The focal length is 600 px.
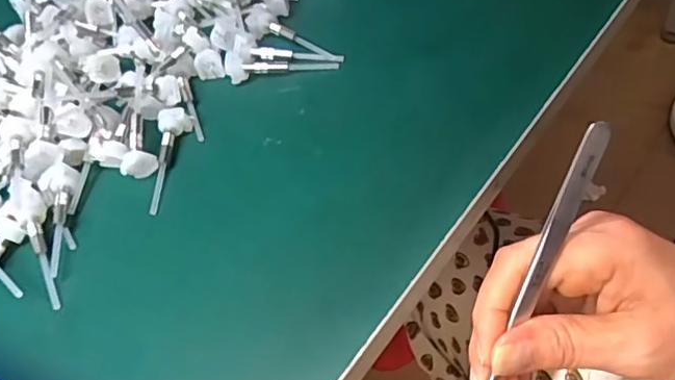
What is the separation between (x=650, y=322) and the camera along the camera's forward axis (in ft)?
0.726

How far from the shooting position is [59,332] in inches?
11.80

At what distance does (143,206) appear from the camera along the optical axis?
0.341m

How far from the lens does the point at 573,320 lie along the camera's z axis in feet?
0.764

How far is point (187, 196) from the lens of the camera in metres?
0.337

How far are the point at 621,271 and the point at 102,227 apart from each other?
0.262 m

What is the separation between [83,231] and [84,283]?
1.40 inches

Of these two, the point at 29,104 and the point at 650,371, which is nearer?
the point at 650,371

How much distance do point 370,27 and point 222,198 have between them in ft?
0.521

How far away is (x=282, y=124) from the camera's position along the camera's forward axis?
0.361 m

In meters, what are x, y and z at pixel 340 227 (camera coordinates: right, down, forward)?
(0.002, 0.020, 0.316)

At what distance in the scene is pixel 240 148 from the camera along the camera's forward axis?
354 mm

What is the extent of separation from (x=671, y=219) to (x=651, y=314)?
98.3cm

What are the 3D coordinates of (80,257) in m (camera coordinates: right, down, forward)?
(-0.132, 0.036, 0.327)

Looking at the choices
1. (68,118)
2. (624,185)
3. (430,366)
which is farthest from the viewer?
(624,185)

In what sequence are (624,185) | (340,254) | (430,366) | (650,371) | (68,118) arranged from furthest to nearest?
(624,185)
(430,366)
(68,118)
(340,254)
(650,371)

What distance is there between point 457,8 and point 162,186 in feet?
0.712

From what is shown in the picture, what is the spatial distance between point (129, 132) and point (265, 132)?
0.251ft

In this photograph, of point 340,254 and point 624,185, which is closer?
point 340,254

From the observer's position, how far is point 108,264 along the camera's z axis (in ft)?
1.045

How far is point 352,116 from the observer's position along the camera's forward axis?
0.364 metres

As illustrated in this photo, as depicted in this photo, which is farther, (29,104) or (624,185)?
(624,185)

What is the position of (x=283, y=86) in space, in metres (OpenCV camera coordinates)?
(-0.032, -0.063, 0.379)
